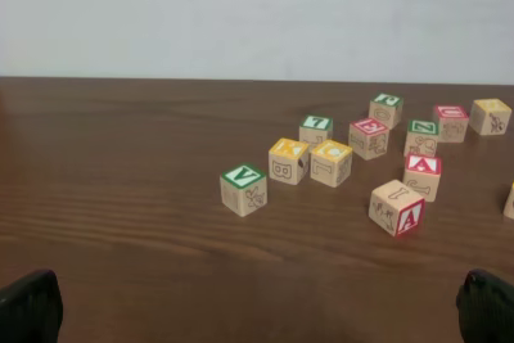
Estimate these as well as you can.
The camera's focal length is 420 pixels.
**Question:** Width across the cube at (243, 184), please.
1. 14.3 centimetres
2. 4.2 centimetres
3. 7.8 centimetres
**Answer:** 2. 4.2 centimetres

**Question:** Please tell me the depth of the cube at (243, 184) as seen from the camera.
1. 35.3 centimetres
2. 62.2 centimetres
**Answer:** 1. 35.3 centimetres

